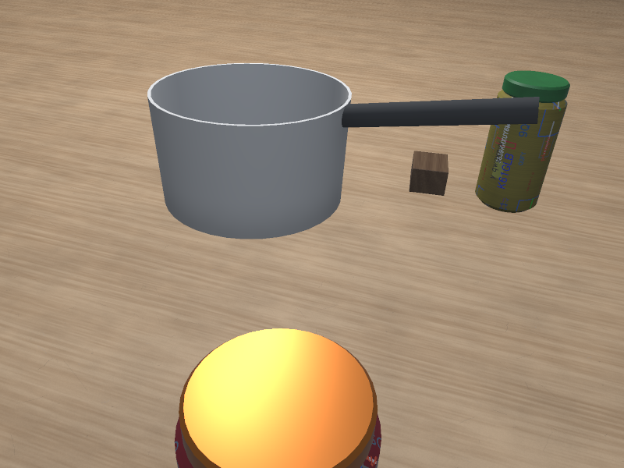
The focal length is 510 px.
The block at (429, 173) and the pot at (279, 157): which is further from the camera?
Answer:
The block sits farther back.
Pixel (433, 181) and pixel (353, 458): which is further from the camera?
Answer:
Pixel (433, 181) sits farther back.
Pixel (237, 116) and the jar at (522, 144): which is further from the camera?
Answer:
Pixel (237, 116) sits farther back.
